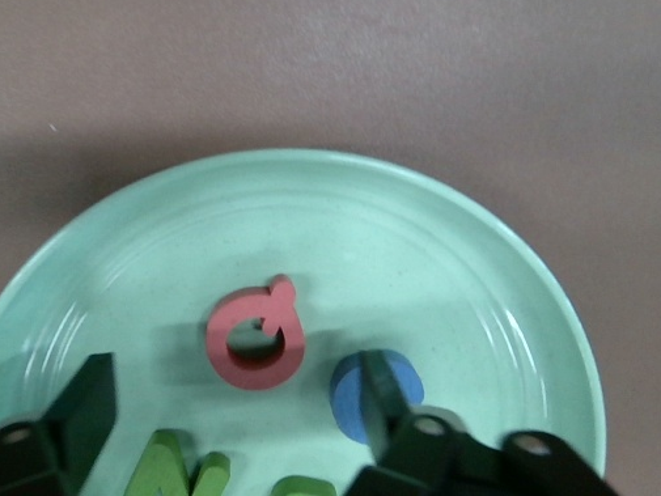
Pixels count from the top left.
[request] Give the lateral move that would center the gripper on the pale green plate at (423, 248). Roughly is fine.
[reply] Right 6 cm.
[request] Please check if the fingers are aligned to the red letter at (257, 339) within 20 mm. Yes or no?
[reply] Yes.
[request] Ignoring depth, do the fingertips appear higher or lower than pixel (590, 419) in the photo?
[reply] Higher.
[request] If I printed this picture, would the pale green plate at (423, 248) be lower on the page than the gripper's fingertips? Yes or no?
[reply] No.
